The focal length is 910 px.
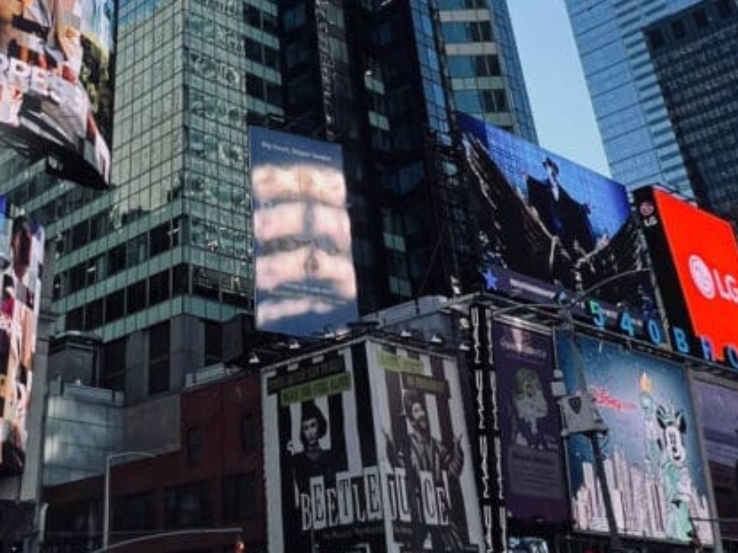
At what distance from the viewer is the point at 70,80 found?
38657 mm

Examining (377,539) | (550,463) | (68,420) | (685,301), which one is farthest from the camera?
(685,301)

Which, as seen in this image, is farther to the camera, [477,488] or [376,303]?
[376,303]

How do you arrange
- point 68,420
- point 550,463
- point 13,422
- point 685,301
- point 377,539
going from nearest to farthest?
point 13,422 → point 377,539 → point 550,463 → point 68,420 → point 685,301

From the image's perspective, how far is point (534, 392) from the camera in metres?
50.5

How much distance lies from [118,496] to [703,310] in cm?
4429

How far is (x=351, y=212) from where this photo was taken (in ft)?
266

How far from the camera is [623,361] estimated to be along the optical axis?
5944cm

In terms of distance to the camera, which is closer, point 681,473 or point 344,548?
point 344,548

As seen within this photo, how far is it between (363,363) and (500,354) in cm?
864

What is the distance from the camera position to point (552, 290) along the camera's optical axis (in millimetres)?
58788

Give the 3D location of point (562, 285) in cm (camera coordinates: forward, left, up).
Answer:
(6001, -1161, -58)

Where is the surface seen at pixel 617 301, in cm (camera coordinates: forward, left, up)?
(6729, -1662, -176)

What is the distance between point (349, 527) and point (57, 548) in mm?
24178

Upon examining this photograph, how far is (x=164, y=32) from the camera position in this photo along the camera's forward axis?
254ft

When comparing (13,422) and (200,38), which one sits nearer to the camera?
(13,422)

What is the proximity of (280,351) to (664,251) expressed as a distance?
3415cm

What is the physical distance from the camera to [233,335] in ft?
215

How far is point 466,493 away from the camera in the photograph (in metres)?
46.2

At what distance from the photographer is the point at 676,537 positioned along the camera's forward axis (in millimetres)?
56899

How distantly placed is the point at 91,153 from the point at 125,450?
90.4 ft

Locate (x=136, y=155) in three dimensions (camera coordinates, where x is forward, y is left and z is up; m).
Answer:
(73.69, 19.48, 10.12)

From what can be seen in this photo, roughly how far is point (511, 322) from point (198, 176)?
29837 millimetres
